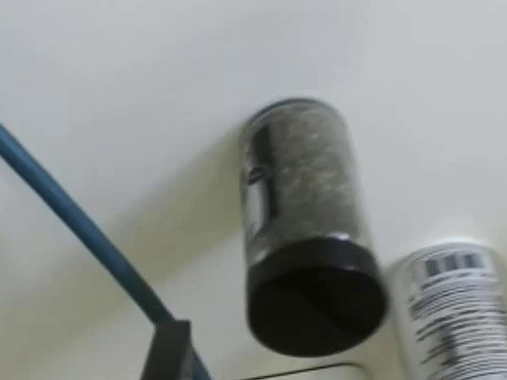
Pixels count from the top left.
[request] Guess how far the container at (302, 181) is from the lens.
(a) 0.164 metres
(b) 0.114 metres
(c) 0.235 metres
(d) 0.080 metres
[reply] (c)
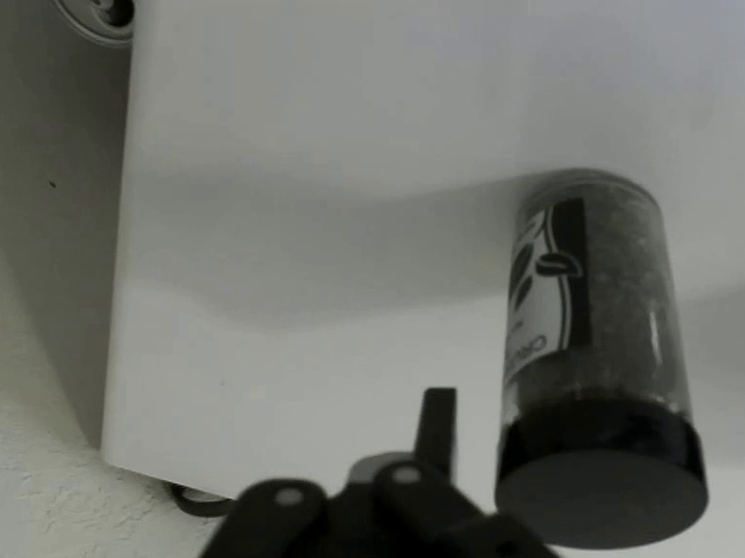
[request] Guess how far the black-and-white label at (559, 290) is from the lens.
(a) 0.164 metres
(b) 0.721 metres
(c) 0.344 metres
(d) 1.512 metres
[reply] (a)
